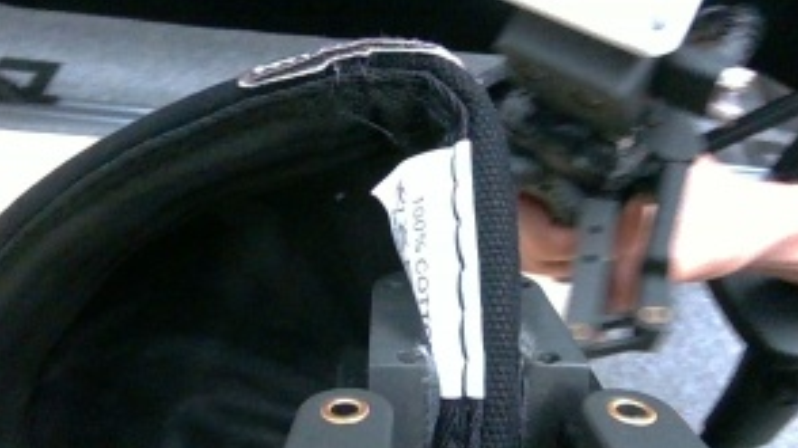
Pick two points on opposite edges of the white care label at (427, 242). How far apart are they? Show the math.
True size ≈ 3.3 cm
Edge pixels: (421, 156), (436, 370)
Apparent size = √((436 − 421)² + (370 − 156)²) = 215 px
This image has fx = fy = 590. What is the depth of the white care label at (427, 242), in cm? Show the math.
Distance = focal length × true size / apparent size = 590 × 3.3 / 215 = 9.1 cm
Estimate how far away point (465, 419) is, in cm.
8.6
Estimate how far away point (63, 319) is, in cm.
12.7
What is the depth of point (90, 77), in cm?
131.5
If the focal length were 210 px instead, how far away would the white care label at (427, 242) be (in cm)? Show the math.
Distance = focal length × true size / apparent size = 210 × 3.3 / 215 = 3.2 cm
